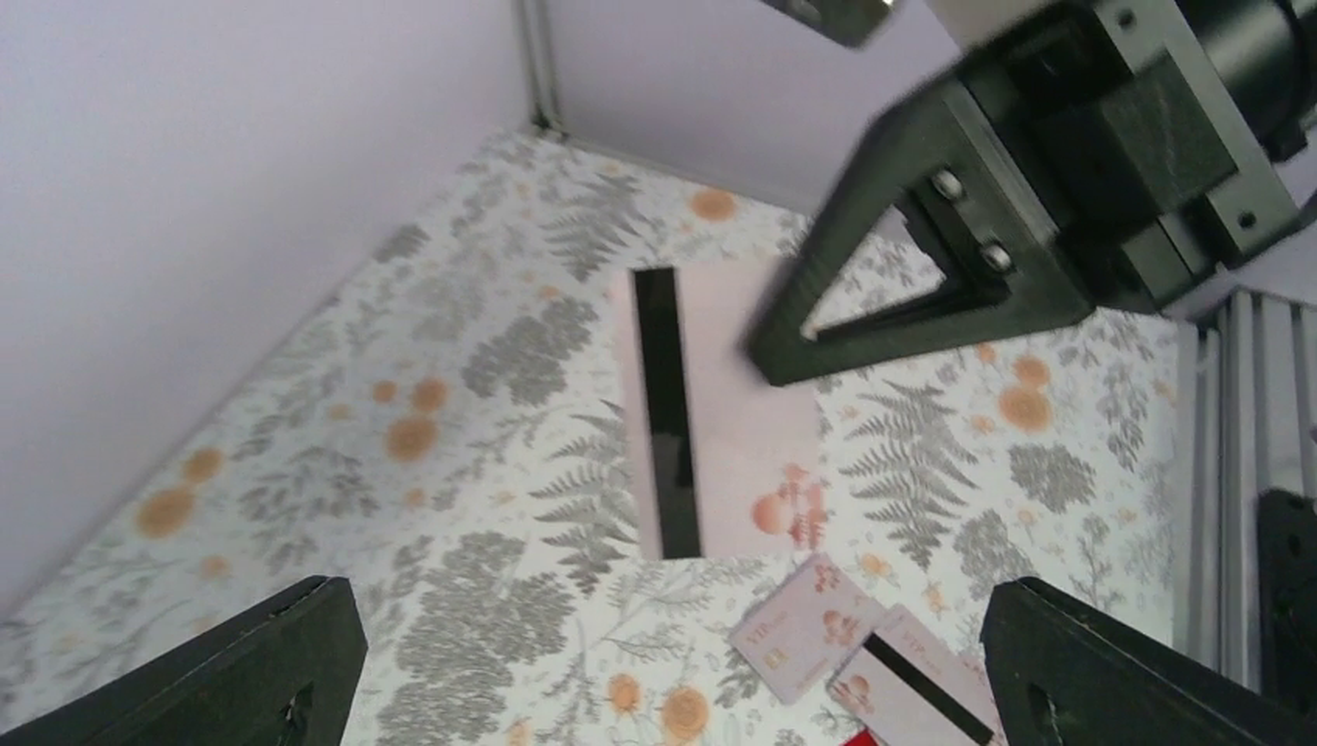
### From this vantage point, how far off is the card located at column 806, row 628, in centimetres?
43.2

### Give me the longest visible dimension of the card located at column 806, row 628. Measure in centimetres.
8.7

